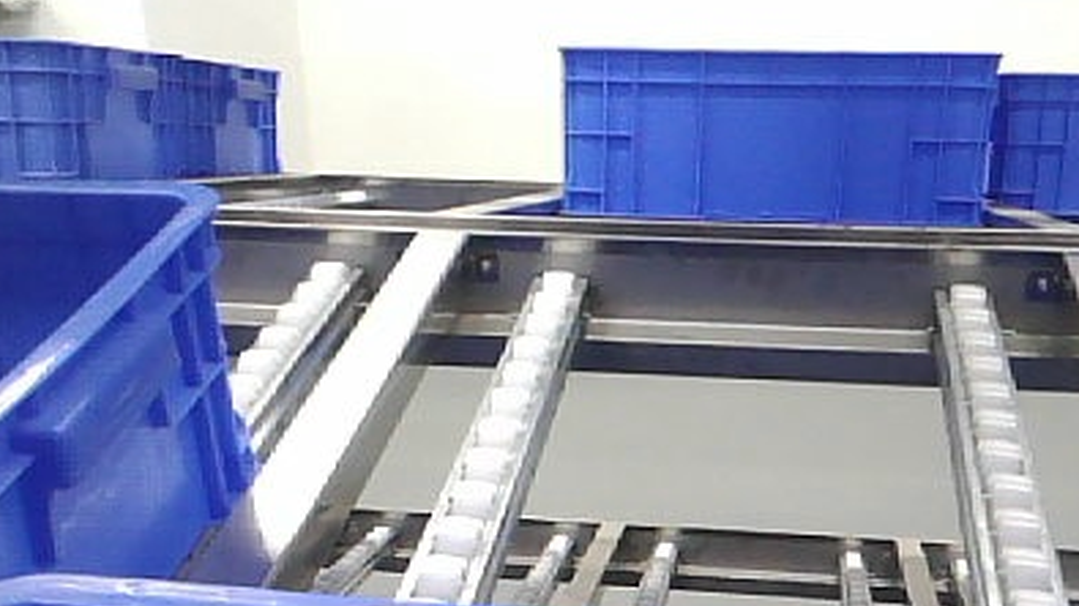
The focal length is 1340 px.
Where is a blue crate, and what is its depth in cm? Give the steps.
Position in the image: (676, 135)
Opposite edges: (565, 133), (986, 140)
Size in pixels = sqrt((986 - 565)^2 + (140 - 133)^2) = 421 px
Actual size ≈ 42.2 cm
Depth = focal length * actual size / size in pixels = 1340 * 42.2 / 421 = 134.3 cm
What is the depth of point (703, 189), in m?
1.39
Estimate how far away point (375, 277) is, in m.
1.03
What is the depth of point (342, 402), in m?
0.80
